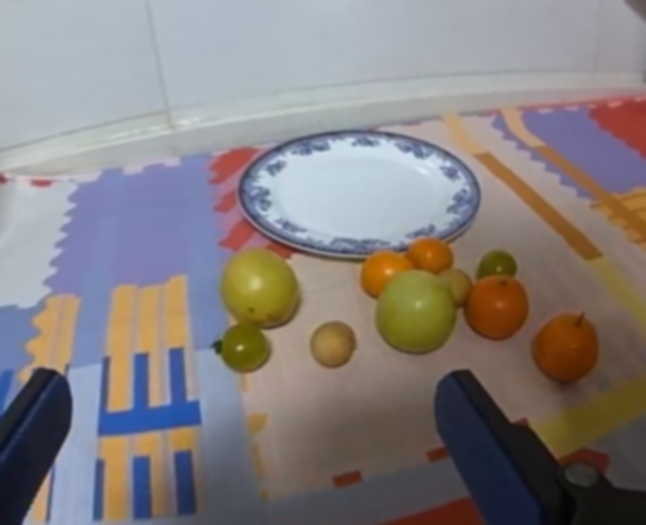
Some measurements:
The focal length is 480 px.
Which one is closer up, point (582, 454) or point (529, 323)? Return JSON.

{"value": "point (582, 454)"}

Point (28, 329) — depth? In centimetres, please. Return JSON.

{"value_cm": 31}

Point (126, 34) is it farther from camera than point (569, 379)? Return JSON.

{"value": true}

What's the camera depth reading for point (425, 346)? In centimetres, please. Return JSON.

{"value_cm": 28}

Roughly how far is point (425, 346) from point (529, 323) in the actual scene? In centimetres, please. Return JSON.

{"value_cm": 8}

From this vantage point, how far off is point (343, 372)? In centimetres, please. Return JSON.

{"value_cm": 28}

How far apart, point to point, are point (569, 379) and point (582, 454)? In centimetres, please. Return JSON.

{"value_cm": 5}

